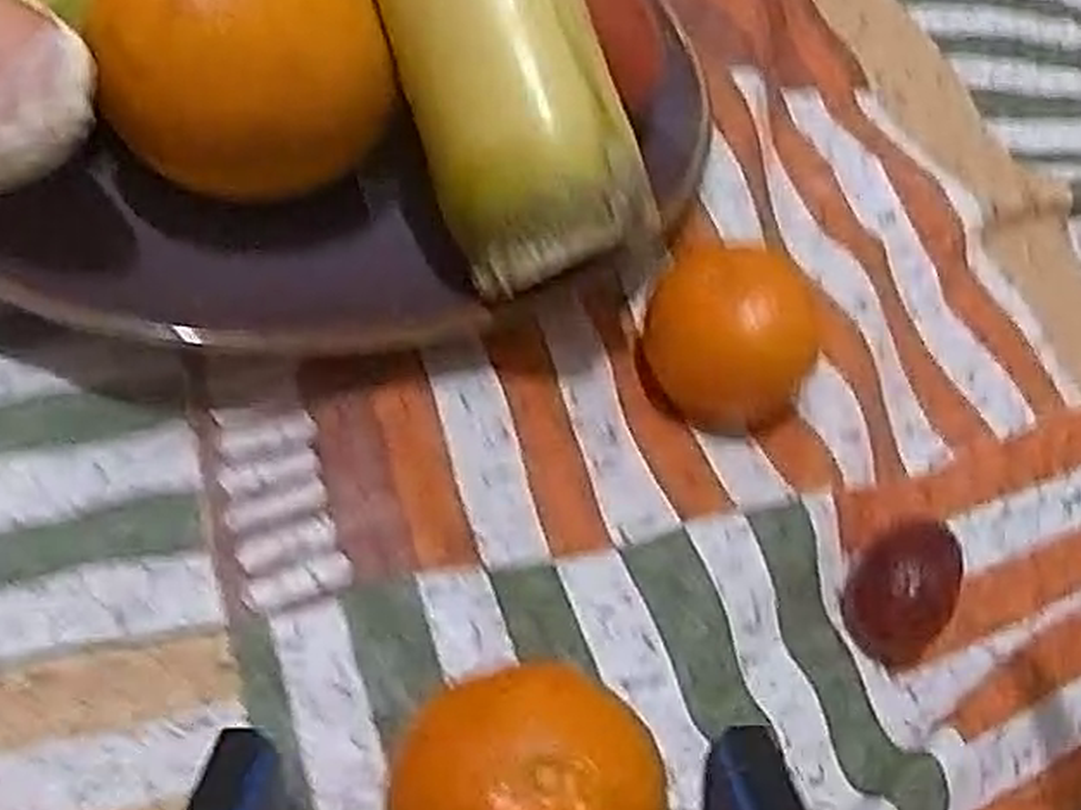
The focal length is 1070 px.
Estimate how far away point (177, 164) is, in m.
0.17
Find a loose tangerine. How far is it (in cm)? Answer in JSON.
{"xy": [525, 802], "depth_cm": 12.3}
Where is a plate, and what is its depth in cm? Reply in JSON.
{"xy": [223, 272], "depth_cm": 18.6}
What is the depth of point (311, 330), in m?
0.17
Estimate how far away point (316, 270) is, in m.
0.19
